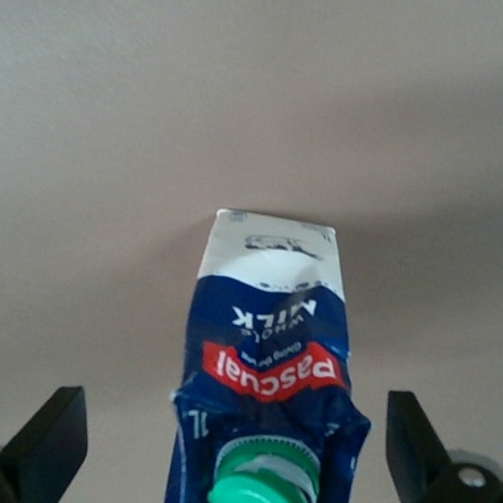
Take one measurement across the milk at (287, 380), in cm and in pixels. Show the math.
Physical size ≈ 5.5 cm
Opposite edges: (184, 369), (350, 387)
Size in the image = sqrt((350 - 184)^2 + (387 - 369)^2) = 167 px
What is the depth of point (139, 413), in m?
0.371
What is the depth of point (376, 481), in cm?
38.6
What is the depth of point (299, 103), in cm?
30.2
